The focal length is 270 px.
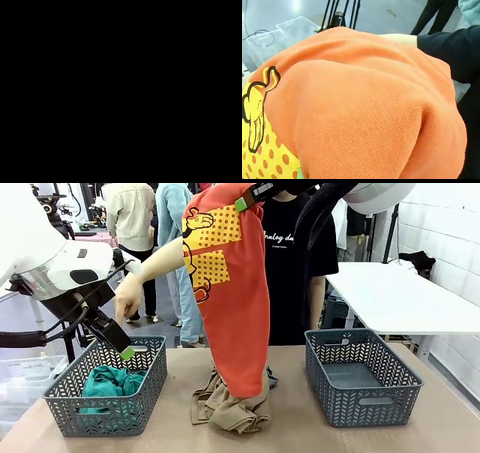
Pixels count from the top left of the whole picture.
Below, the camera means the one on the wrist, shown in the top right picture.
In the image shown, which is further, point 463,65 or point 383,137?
point 463,65

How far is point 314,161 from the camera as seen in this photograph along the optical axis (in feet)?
0.35

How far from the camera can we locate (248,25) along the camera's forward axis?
2655mm

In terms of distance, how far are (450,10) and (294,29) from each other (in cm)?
161.6

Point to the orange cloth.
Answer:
[366, 114]

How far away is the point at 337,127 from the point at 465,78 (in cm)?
52.5

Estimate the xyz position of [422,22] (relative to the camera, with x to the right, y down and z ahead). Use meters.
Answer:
(0.670, -0.745, 2.857)

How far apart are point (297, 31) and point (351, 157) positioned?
8.456 ft

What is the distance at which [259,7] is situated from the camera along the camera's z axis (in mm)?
2959

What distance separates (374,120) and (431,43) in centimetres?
51.2

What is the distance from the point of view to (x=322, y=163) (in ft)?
0.35

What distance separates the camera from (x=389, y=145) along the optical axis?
0.11 meters

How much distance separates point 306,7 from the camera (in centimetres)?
320.3

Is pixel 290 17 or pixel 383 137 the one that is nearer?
pixel 383 137

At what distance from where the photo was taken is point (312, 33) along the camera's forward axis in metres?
2.58

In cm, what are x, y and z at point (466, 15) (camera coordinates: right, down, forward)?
(73.5, -54.3, 175.1)

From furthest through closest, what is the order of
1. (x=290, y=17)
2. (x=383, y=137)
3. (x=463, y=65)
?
(x=290, y=17), (x=463, y=65), (x=383, y=137)

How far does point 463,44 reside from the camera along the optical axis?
1.796 ft
